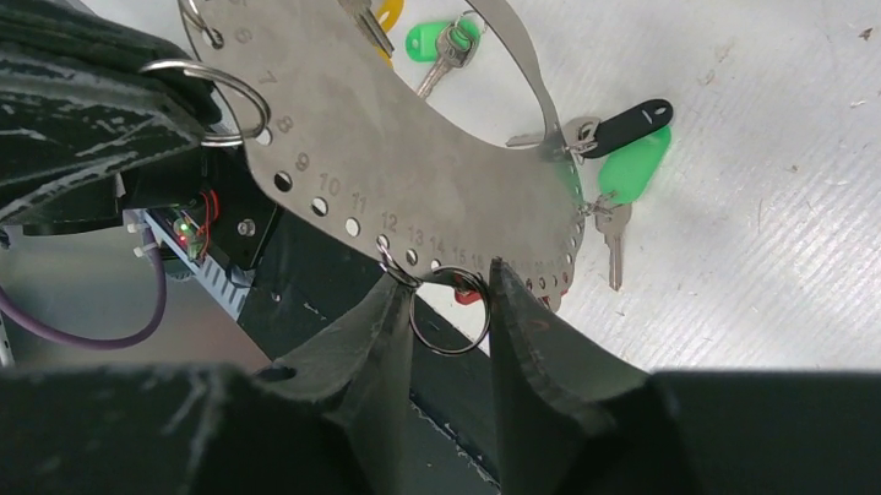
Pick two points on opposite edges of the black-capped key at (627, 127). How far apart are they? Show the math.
True size ~ 4.0 cm
Opposite edges: (594, 143), (671, 106)
Size in pixels = sqrt((671 - 594)**2 + (143 - 106)**2) = 85 px
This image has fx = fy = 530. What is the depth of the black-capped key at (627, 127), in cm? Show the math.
Distance from the camera = focal length * true size / size in pixels = 530 * 4.0 / 85 = 24.9 cm
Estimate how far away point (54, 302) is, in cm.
55.4
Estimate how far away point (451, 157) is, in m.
0.155
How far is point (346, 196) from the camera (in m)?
0.118
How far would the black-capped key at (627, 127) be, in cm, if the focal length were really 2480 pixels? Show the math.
Distance from the camera = focal length * true size / size in pixels = 2480 * 4.0 / 85 = 116.7 cm
